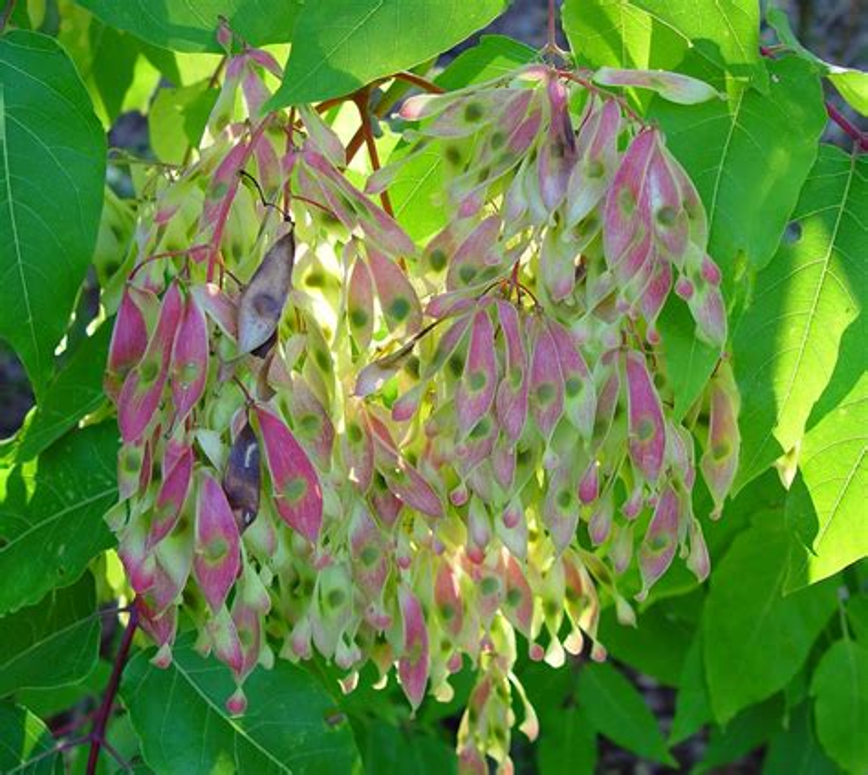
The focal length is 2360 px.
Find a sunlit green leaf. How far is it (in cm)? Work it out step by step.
Location: (757, 620)
Opposite edges: (727, 720), (779, 515)
Size in pixels = √((779 - 727)² + (720 - 515)²) = 211 px
True size ≈ 7.6 cm
Depth = focal length × true size / size in pixels = 2360 × 7.6 / 211 = 85.0 cm
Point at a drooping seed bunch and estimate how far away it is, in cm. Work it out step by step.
Location: (414, 391)
Opposite edges: (156, 638), (705, 94)
Size in pixels = √((705 - 156)² + (638 - 94)²) = 773 px
True size ≈ 19.4 cm
Depth = focal length × true size / size in pixels = 2360 × 19.4 / 773 = 59.2 cm
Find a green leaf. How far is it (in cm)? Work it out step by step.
Location: (749, 160)
Opposite edges: (727, 286), (771, 63)
Size in pixels = √((771 - 727)² + (286 - 63)²) = 227 px
True size ≈ 6.1 cm
Depth = focal length × true size / size in pixels = 2360 × 6.1 / 227 = 63.4 cm
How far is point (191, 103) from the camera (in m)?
0.80
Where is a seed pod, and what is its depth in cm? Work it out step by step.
Location: (149, 372)
Opposite edges: (125, 440), (176, 284)
Size in pixels = √((176 - 125)² + (440 - 284)²) = 164 px
True size ≈ 4.0 cm
Depth = focal length × true size / size in pixels = 2360 × 4.0 / 164 = 57.6 cm
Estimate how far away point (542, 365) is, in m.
0.58
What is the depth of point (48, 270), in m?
0.63
